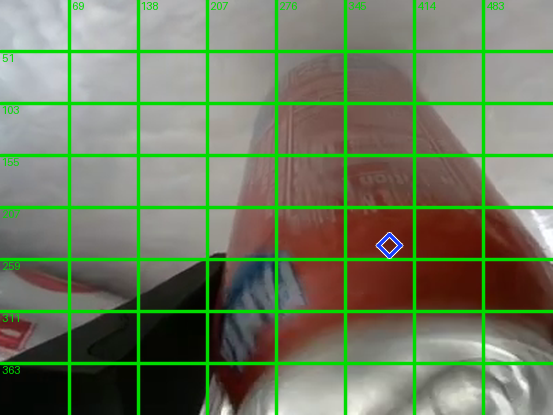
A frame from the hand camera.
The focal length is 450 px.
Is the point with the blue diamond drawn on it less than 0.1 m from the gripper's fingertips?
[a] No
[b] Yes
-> [b] Yes
